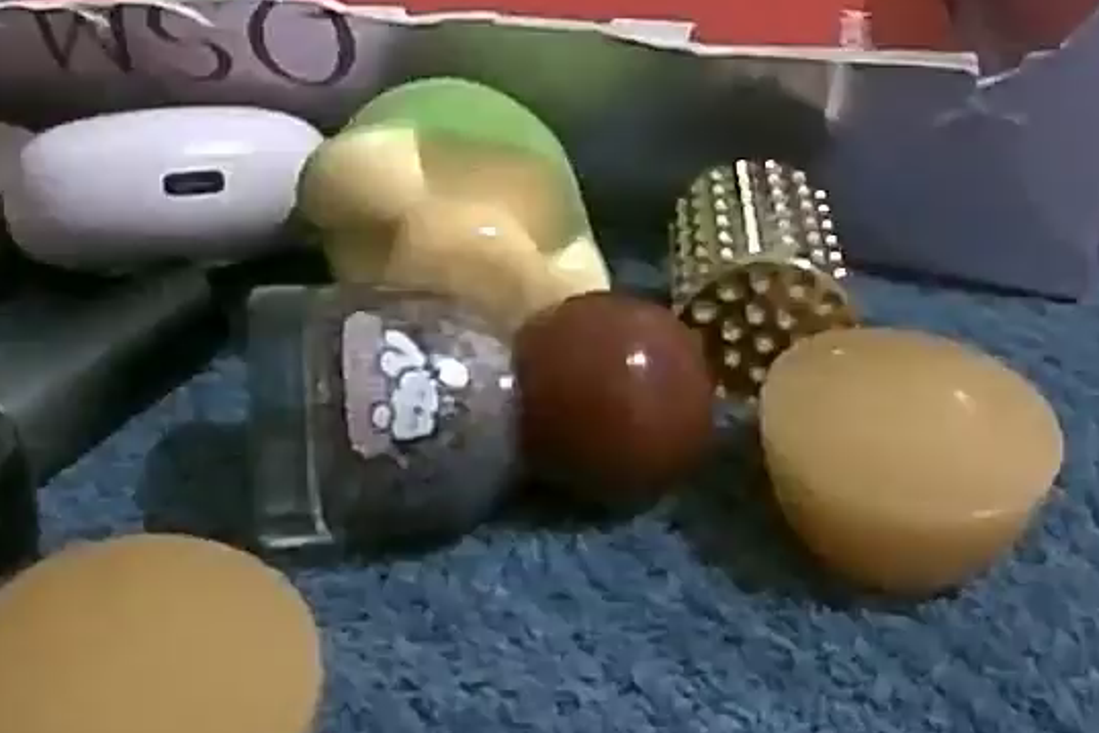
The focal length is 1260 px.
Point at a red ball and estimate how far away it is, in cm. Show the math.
Pixel: (612, 385)
Edge pixels: (607, 293), (626, 510)
Size in the image = sqrt((626 - 607)^2 + (510 - 293)^2) = 218 px
True size: about 2.6 cm
Depth = focal length * true size / size in the image = 1260 * 2.6 / 218 = 15.0 cm
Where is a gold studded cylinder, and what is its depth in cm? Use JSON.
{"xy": [750, 248], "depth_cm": 16.2}
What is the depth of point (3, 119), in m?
0.220
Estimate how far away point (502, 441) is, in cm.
14.4
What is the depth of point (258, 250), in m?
0.183
